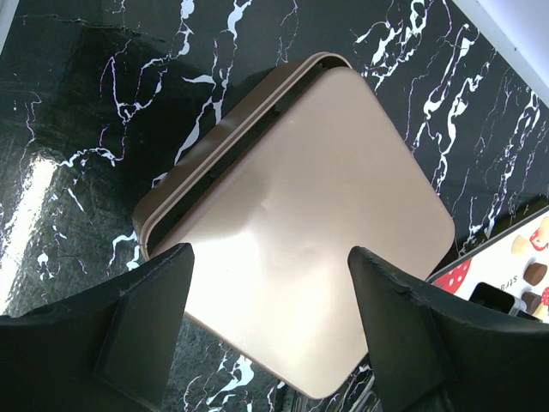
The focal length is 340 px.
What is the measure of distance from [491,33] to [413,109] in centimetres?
13.6

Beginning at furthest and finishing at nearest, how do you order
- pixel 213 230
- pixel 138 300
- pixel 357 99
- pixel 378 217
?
1. pixel 378 217
2. pixel 357 99
3. pixel 213 230
4. pixel 138 300

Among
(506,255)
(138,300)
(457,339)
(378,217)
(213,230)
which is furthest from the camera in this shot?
(506,255)

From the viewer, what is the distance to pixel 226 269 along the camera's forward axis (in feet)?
0.651

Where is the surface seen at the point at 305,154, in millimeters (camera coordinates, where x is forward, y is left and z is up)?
(203, -18, 33)

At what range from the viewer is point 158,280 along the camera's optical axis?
10.5 centimetres

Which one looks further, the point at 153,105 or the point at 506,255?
the point at 506,255

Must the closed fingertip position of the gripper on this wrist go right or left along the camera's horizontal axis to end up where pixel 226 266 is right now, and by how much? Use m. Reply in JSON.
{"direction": "left", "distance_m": 0.027}

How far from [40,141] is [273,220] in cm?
15.2

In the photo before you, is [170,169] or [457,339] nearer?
[457,339]

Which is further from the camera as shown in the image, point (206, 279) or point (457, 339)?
point (206, 279)

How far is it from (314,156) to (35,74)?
0.173 meters

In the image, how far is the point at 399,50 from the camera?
313 mm

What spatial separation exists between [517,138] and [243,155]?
41.5cm

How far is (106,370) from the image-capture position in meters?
0.074

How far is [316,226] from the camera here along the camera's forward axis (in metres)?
0.216

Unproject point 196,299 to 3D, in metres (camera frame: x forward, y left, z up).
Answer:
(0.195, 0.046, -0.053)

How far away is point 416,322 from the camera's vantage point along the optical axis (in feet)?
0.267

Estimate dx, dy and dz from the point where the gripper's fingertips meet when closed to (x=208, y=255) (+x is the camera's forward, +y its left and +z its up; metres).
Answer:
(0.042, 0.037, -0.007)

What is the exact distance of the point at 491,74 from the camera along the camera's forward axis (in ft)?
1.246

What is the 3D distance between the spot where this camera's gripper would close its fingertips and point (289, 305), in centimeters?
8.8

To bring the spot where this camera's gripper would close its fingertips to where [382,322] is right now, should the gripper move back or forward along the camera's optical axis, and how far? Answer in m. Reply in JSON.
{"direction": "back", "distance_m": 0.043}

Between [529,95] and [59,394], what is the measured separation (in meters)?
0.543

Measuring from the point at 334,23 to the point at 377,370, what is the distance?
26.7cm

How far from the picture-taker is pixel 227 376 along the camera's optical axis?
0.307 m

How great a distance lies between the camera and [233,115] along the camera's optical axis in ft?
0.773

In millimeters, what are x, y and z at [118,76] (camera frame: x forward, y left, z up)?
(216, 102, 86)
